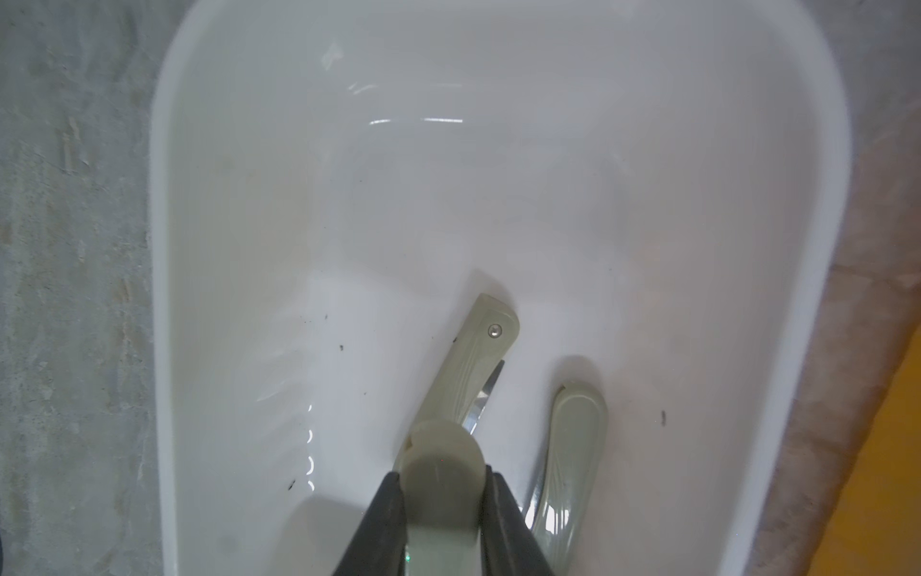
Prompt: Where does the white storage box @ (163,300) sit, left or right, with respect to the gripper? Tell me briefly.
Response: The white storage box @ (163,300)? left.

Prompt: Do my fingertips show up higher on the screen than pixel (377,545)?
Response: Yes.

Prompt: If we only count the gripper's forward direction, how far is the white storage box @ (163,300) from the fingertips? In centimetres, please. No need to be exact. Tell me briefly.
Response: Still 2 centimeters.

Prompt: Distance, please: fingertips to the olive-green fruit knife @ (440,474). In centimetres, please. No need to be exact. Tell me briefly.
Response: Around 2 centimeters, I'd say.

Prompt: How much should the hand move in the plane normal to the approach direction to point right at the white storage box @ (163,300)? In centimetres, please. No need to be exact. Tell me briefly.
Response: You'd move 8 centimeters left and 5 centimeters up.

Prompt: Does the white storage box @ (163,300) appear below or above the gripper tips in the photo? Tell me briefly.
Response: The white storage box @ (163,300) appears above the gripper tips in the photo.

